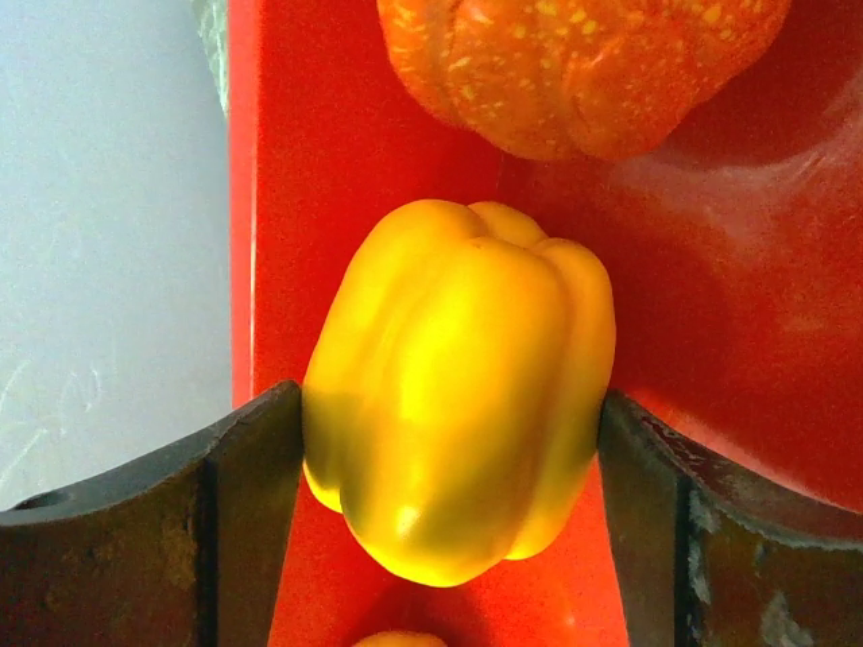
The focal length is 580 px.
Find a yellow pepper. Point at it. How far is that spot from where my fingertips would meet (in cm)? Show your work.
Where the fingertips would meet: pixel (454, 395), depth ~ 14.9 cm
Yellow pepper: pixel (461, 391), depth ~ 11.1 cm
Forward = object depth - fingertip depth = 11.1 - 14.9 = -3.8 cm
Right of the fingertips ~ 0.3 cm
Down from the fingertips ~ -0.5 cm
Distance = sqrt(forward**2 + right**2 + down**2) = sqrt((-3.8)**2 + 0.3**2 + (-0.5)**2) = 3.8 cm
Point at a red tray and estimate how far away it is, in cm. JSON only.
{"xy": [798, 339], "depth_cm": 12.7}
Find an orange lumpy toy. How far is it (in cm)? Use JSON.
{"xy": [584, 69], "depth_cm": 8.6}
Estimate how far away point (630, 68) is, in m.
0.085
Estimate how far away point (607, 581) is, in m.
0.186
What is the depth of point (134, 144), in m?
0.293
